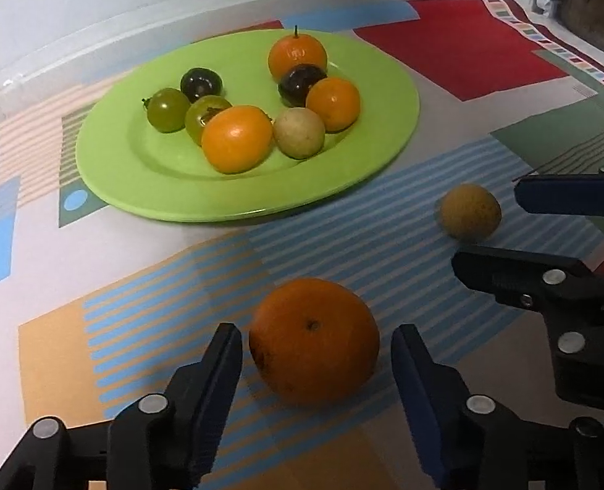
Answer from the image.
Estimate depth: the point at (41, 421).
A. 6.6cm
B. 3.2cm

A

please estimate depth for the point at (231, 394)
A. 10.4cm
B. 6.9cm

A

i need the depth for the point at (104, 234)
A. 18.1cm
B. 35.0cm
C. 67.5cm

A

Guess how far the point at (181, 420) is from the lens.
A. 7.5cm
B. 3.8cm
C. 2.7cm
D. 5.3cm

A

